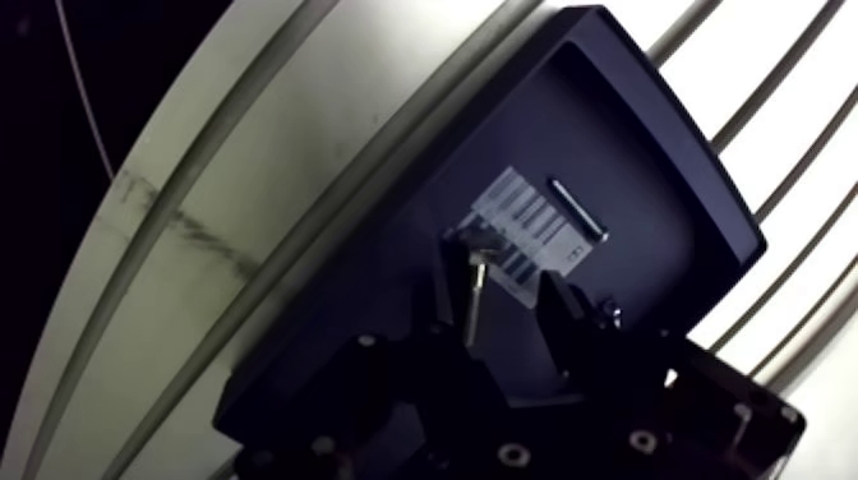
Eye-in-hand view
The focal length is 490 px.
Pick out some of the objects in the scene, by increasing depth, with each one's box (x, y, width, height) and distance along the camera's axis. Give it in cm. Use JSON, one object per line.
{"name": "dark blue plastic tray", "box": [216, 8, 549, 435], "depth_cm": 16.0}
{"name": "silver metal screw", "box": [549, 179, 60, 64], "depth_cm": 17.5}
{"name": "silver metal screw", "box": [457, 229, 47, 118], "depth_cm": 17.8}

